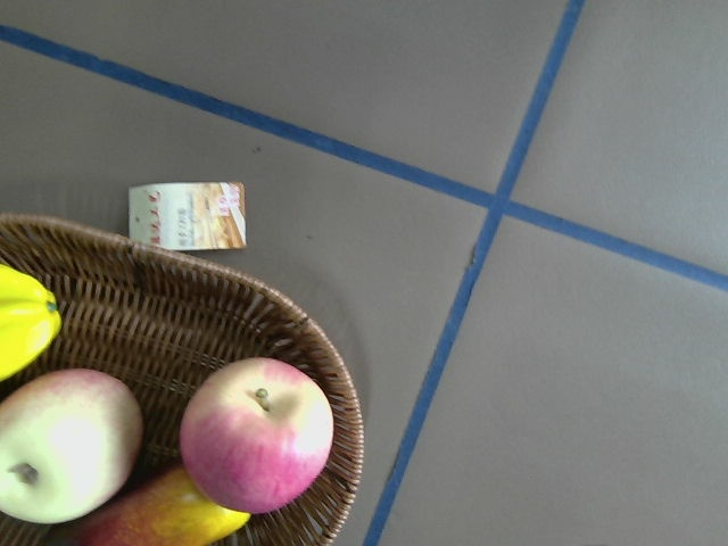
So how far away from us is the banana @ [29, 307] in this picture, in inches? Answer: Depth: 9.8 inches.
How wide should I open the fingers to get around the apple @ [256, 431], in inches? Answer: 2.8 inches or so.
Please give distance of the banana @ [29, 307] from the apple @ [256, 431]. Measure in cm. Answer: The distance is about 12.4 centimeters.
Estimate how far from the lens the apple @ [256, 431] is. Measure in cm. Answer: The apple @ [256, 431] sits about 24.1 centimeters away.
